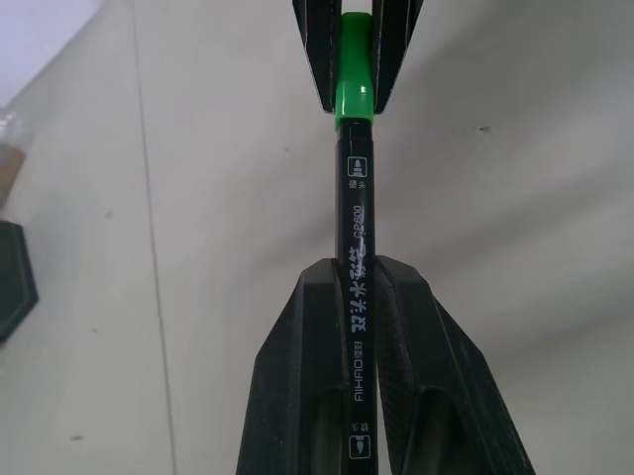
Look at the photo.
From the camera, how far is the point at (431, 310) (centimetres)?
approximately 7.1 cm

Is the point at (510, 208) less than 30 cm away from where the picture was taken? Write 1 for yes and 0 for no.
1

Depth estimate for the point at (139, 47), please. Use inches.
approximately 17.3 in

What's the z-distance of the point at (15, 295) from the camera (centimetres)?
approximately 37.5 cm

